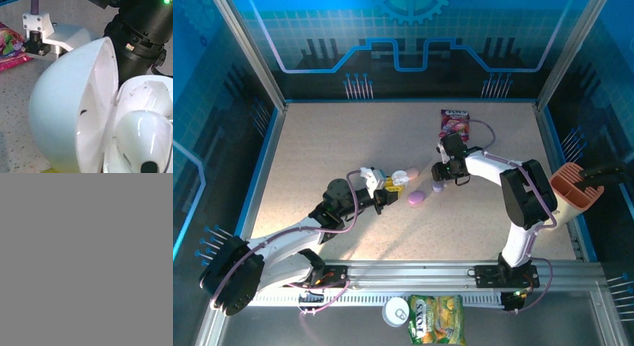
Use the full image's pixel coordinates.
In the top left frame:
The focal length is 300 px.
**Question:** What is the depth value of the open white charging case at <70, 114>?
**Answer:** 59 mm, roughly.

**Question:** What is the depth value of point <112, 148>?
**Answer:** 68 mm, roughly.

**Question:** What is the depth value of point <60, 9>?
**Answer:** 707 mm, roughly.

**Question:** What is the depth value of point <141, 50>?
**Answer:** 264 mm, roughly.

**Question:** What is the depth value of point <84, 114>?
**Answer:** 66 mm, roughly.

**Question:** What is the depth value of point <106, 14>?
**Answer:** 690 mm, roughly.

